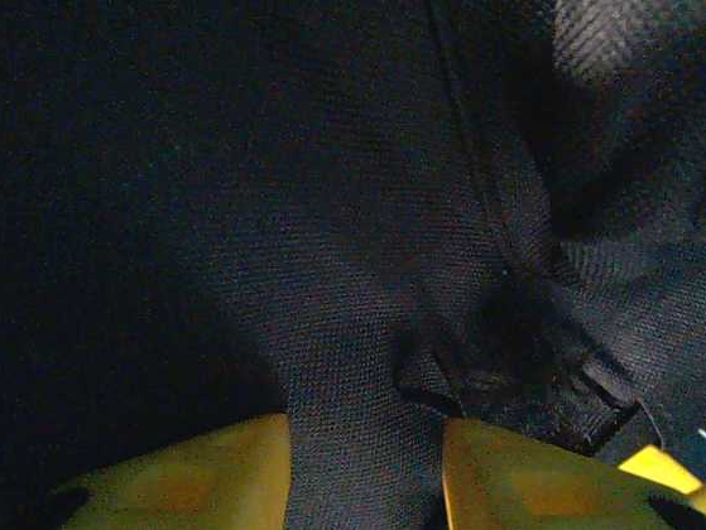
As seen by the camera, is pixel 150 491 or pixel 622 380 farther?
pixel 622 380

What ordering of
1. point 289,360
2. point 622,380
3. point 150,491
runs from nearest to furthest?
point 150,491, point 289,360, point 622,380

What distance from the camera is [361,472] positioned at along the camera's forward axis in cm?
9.8

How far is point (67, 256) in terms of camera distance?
0.074 m

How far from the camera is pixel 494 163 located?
94 mm

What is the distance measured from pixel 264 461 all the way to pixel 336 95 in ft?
0.194

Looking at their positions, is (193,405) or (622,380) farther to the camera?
(622,380)

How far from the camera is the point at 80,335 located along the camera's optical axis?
0.077 meters

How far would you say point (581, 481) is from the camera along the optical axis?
0.068 meters

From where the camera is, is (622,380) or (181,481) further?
(622,380)

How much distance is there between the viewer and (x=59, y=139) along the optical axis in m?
0.070

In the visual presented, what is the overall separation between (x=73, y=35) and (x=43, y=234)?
1.11 inches

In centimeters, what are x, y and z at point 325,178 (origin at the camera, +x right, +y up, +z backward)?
(-0.5, 1.5, -8.4)

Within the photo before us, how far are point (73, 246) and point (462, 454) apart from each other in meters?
0.068

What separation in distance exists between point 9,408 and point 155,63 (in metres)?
0.057

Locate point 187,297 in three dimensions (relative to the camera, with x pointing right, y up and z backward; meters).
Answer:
(-0.027, -0.005, -0.081)

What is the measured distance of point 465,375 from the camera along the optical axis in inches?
4.18

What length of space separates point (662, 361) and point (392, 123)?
0.086 metres

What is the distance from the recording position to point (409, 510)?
10.6 cm

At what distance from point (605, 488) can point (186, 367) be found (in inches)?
2.60

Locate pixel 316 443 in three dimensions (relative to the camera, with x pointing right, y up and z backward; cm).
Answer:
(-0.7, -3.4, -9.4)

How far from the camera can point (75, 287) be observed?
0.076m

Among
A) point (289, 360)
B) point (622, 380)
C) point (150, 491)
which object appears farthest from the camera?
point (622, 380)
